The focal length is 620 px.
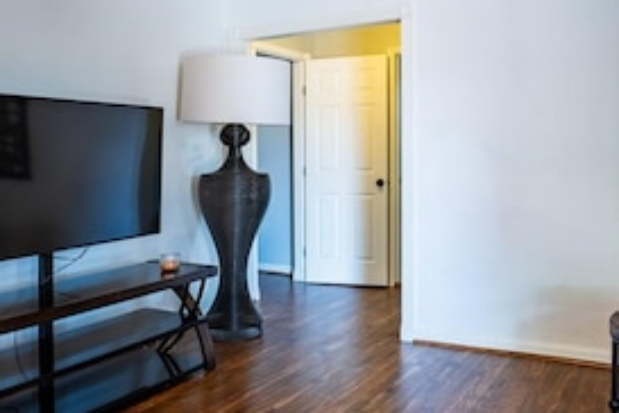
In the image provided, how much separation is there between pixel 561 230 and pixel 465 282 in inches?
25.6

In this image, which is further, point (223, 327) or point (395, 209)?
point (395, 209)

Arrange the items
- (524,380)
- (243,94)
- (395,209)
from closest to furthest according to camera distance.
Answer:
(524,380), (243,94), (395,209)

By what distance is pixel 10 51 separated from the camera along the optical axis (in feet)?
10.5

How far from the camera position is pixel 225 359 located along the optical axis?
12.0ft

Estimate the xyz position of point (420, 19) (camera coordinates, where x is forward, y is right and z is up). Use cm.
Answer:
(372, 69, 115)

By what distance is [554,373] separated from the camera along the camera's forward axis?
10.6 feet

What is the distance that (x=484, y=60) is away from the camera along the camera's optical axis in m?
3.53

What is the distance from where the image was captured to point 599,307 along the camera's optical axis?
328cm

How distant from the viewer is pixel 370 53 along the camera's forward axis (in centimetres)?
565

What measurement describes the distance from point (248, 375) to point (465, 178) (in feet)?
5.48

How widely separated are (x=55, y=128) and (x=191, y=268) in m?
1.05

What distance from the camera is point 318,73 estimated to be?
569 cm

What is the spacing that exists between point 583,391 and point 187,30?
3276mm

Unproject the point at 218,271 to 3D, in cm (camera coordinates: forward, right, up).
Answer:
(376, -52, -38)

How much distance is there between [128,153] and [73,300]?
2.81 ft

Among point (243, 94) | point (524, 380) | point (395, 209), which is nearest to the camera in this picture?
point (524, 380)

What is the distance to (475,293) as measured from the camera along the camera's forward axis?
3670 mm

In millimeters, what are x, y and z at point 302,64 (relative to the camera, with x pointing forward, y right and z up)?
(5775, -41, 1334)

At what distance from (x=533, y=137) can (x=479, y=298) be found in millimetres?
1002

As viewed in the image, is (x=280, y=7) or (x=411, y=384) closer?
(x=411, y=384)

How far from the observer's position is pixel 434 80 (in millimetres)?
3699

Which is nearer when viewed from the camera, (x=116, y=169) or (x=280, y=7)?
(x=116, y=169)
